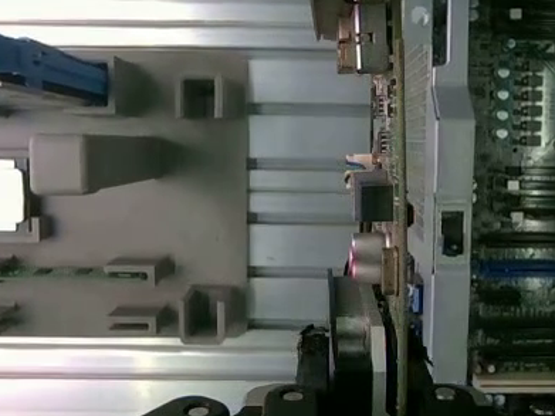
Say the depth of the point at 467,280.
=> 237 mm
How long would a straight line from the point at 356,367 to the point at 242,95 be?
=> 305 mm
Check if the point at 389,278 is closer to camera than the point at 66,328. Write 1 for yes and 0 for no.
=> 1
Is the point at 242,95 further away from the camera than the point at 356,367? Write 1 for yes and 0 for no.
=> 1
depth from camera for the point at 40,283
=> 408 mm
